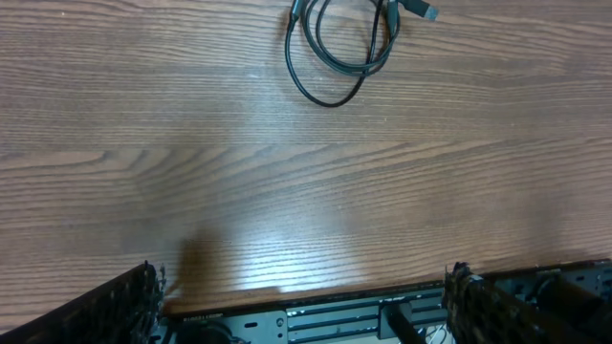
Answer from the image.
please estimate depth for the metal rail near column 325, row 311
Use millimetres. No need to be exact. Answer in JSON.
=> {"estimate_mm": 404}
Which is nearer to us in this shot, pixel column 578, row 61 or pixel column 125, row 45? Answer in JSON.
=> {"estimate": "pixel column 125, row 45"}
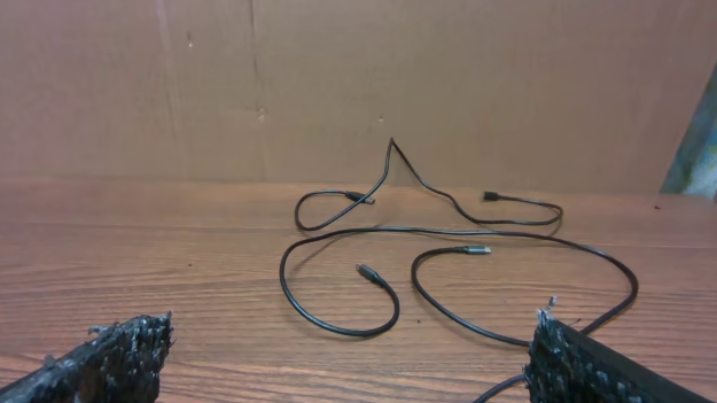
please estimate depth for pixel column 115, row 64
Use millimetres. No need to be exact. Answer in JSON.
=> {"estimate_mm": 569}
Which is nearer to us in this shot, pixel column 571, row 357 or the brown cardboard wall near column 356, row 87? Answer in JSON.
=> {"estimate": "pixel column 571, row 357"}
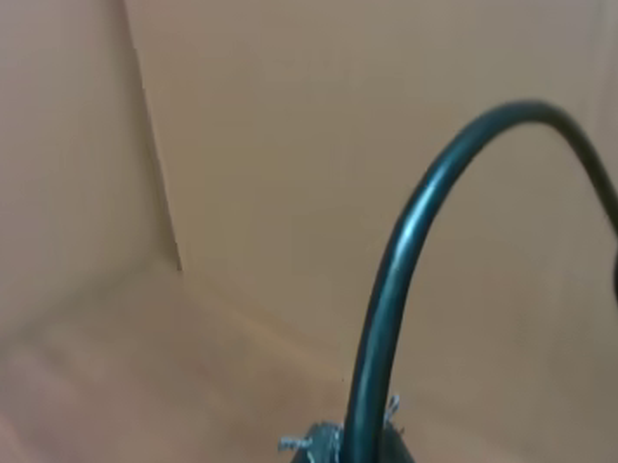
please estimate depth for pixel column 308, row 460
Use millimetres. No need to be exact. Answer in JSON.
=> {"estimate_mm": 75}
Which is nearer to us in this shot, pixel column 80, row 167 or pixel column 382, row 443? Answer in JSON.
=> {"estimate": "pixel column 382, row 443"}
